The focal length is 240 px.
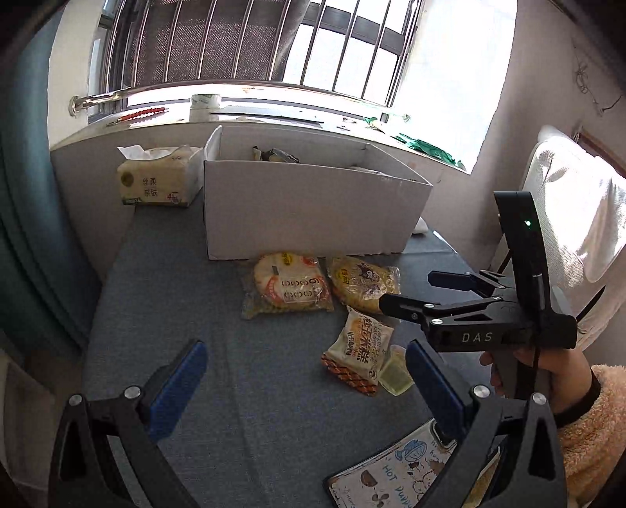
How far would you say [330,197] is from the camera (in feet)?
0.825

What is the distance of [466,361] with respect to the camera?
227 mm

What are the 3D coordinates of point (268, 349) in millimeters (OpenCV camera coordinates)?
(-35, 70, 203)

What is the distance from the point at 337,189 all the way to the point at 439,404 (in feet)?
0.738

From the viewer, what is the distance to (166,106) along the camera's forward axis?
61.7 cm

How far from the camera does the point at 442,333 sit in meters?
0.125

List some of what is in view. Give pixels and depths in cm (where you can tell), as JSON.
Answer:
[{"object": "teal curtain", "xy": [23, 203]}, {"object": "white windowsill", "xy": [274, 120], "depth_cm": 44.4}, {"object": "grey-blue tablecloth", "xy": [195, 297], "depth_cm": 22.5}]

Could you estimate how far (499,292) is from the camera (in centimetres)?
16.2

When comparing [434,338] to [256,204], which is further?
[256,204]

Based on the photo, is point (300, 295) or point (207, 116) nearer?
point (300, 295)

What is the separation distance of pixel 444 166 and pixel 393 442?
2.312 ft

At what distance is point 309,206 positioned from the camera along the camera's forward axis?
25.3 cm

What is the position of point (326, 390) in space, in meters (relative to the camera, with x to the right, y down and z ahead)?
(0.015, 0.101, 0.183)

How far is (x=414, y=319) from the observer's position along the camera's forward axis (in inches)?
6.30

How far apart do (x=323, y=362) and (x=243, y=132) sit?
367 millimetres

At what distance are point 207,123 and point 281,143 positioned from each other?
0.514 ft

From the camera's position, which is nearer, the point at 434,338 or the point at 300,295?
the point at 434,338

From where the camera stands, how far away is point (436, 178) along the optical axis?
605 millimetres
